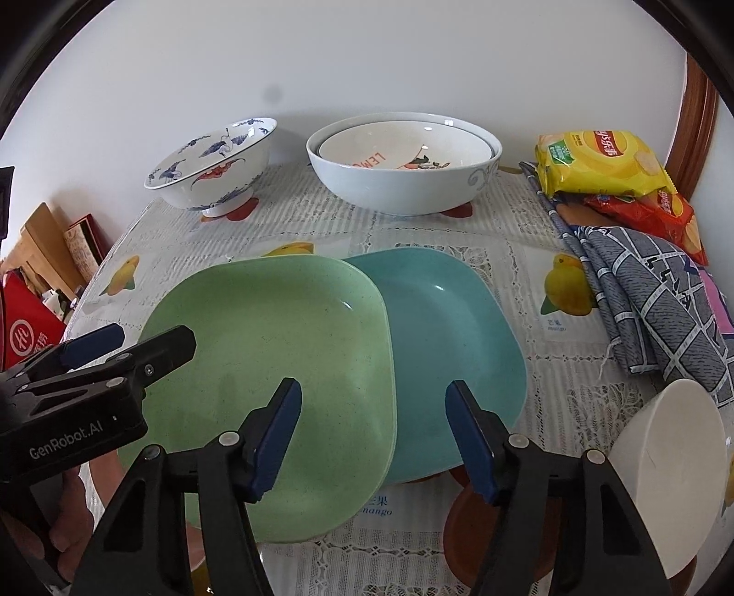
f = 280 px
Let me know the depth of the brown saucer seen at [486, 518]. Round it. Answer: The brown saucer seen at [486, 518] sits about 10 centimetres away.
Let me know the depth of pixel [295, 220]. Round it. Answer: Pixel [295, 220] sits about 27 centimetres away.
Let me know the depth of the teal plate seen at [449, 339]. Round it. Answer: The teal plate seen at [449, 339] sits about 18 centimetres away.
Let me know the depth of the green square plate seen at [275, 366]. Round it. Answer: The green square plate seen at [275, 366] sits about 14 centimetres away.
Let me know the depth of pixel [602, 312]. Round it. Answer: Pixel [602, 312] sits about 18 centimetres away.
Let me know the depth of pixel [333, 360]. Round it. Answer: Pixel [333, 360] sits about 14 centimetres away.
